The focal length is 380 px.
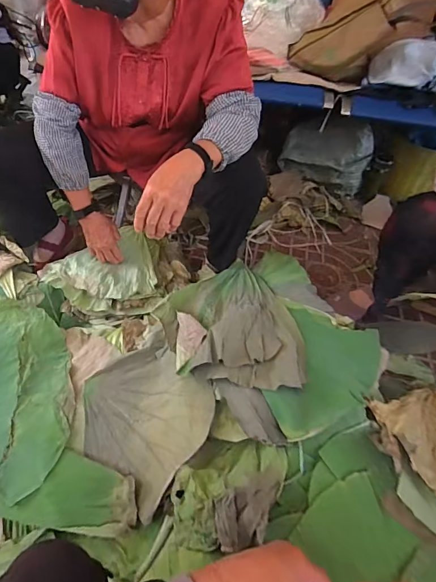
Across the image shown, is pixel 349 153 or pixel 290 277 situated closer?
pixel 290 277

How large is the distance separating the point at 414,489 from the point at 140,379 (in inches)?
18.87

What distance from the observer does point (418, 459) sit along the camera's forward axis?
0.73 metres

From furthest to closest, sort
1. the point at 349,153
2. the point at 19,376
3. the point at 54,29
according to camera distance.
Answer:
1. the point at 349,153
2. the point at 19,376
3. the point at 54,29

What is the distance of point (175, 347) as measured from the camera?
2.585 ft

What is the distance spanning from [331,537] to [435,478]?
186mm

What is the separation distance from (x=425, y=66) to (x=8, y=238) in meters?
1.32

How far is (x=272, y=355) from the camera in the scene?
78.8 centimetres

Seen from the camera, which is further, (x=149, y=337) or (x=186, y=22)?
(x=149, y=337)

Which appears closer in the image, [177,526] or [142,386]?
[177,526]

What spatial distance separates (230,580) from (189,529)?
0.31 meters

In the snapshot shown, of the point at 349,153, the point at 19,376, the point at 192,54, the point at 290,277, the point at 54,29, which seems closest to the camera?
the point at 54,29

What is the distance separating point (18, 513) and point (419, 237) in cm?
89.7

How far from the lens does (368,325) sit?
1.17m

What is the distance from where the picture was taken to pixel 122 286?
92.7 centimetres

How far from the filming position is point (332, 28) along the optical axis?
1.17 meters

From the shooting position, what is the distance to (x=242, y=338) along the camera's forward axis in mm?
789

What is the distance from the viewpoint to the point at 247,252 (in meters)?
1.25

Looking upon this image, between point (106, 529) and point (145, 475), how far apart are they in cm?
9.6

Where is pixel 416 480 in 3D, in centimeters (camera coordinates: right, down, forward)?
(28.7, 27.0, 71.5)

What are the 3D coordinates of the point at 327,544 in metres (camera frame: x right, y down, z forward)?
(0.144, 0.351, 0.682)

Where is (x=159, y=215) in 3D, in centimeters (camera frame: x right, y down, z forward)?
(-10.4, -13.5, 64.0)

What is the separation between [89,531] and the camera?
0.70m
